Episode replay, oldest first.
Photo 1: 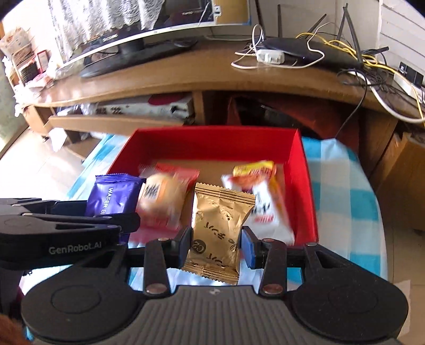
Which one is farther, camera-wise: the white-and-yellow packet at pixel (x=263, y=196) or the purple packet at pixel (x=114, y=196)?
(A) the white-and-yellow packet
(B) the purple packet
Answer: A
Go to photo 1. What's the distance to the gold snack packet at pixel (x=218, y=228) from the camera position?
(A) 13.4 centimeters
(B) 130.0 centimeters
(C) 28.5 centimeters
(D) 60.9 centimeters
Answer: A
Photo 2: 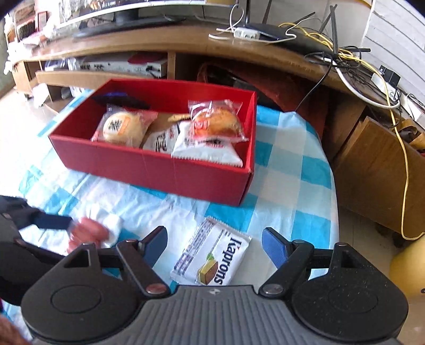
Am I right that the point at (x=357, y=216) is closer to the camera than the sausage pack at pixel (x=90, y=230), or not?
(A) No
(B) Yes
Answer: A
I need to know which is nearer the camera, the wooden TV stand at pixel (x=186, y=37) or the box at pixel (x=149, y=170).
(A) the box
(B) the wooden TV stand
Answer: A
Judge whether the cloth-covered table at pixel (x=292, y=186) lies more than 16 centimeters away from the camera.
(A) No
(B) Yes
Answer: B
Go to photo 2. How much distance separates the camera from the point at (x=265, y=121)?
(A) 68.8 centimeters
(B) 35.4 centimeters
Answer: B
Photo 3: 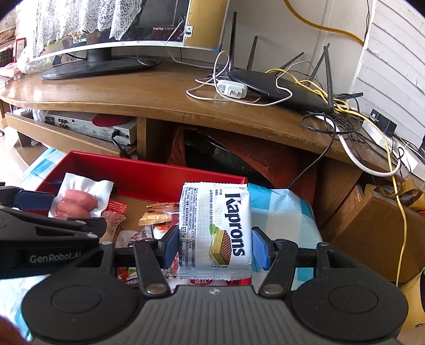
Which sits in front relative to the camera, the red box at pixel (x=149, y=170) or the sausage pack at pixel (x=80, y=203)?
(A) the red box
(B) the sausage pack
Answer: B
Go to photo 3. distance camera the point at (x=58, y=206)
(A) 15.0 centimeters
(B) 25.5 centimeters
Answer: A
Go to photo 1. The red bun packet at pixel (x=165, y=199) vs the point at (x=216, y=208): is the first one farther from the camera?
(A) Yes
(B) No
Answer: A
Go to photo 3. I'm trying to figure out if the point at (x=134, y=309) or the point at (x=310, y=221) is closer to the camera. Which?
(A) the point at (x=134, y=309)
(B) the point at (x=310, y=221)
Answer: A
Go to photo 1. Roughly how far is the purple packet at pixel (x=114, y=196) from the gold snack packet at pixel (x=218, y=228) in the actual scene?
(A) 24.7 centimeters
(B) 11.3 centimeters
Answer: B
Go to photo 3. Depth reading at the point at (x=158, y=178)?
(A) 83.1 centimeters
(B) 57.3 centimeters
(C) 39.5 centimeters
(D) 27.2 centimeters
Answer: D
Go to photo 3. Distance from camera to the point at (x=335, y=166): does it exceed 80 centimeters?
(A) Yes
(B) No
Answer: B
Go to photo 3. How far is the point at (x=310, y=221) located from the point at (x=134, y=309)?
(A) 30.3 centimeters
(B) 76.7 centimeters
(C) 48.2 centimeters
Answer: A
